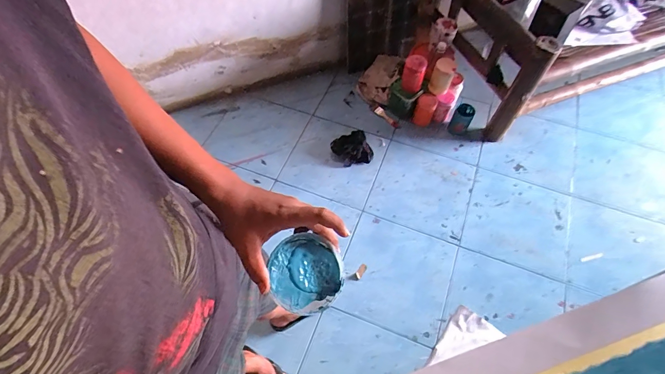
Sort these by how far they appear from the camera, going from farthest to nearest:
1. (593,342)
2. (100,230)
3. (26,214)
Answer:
1. (593,342)
2. (100,230)
3. (26,214)

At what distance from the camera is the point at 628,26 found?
1429 millimetres

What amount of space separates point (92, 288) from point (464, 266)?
1.270 m

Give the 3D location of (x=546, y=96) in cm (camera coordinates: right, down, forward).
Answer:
(84.9, -36.1, 137.5)

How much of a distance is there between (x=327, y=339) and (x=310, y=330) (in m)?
0.064

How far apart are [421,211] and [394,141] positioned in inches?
15.06

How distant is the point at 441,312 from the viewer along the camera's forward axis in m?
1.207

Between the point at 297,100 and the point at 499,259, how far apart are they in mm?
1141

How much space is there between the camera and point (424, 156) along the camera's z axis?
1539mm

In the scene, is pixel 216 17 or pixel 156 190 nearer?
pixel 156 190

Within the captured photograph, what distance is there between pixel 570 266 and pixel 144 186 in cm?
145.1

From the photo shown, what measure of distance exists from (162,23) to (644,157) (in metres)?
2.049

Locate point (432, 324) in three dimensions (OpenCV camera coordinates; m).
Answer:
(0.344, 0.471, 1.185)

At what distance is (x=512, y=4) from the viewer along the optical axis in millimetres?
1304

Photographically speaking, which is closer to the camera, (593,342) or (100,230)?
(100,230)

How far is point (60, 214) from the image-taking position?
20.1 centimetres

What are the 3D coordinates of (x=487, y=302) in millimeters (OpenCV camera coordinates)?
(544, 405, 1210)

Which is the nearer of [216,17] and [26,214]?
[26,214]

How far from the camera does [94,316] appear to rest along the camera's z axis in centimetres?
21.1

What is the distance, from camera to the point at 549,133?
1547mm

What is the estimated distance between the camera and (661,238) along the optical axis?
1.293 metres

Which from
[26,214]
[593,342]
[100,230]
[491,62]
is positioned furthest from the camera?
[491,62]

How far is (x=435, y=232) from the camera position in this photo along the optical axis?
1339 millimetres
